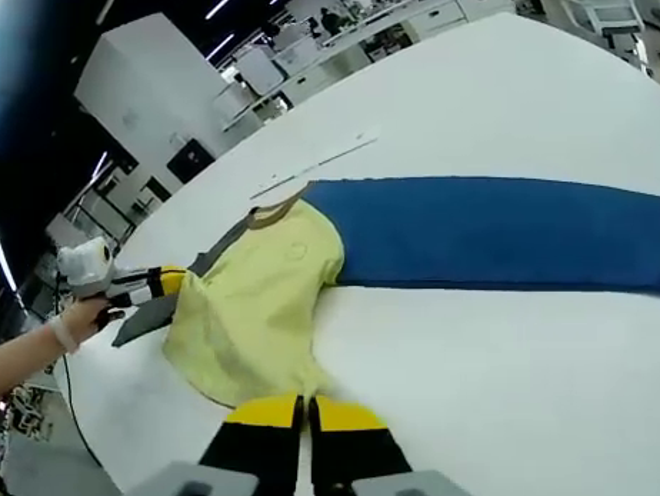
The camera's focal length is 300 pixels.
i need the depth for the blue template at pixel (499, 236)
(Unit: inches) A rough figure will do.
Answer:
8 in.
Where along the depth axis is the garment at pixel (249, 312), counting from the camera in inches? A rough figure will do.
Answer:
12 in.
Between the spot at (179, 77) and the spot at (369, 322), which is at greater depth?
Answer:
The spot at (179, 77).
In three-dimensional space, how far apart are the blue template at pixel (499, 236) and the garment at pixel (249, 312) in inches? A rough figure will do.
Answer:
10 in.
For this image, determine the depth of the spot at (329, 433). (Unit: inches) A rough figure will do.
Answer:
3 in.
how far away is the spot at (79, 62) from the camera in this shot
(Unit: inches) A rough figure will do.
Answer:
73 in.
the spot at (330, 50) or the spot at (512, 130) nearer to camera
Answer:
The spot at (512, 130).
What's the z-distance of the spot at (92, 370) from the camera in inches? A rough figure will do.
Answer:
22 in.
